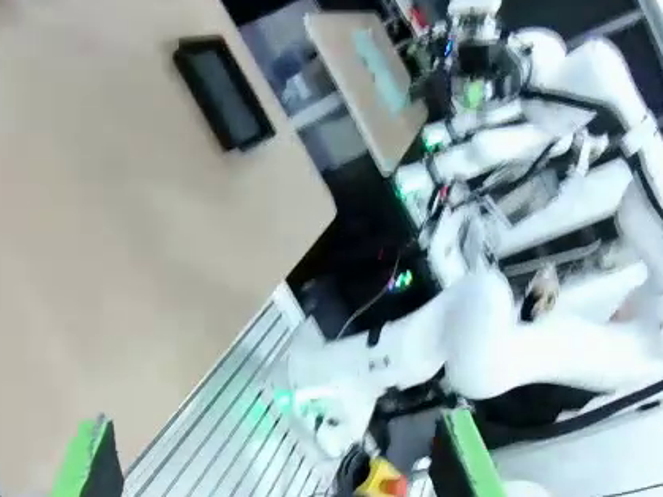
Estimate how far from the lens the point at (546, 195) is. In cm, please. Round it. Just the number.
345

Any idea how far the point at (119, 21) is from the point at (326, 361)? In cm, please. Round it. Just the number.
63

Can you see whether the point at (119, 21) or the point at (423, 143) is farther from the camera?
point at (423, 143)

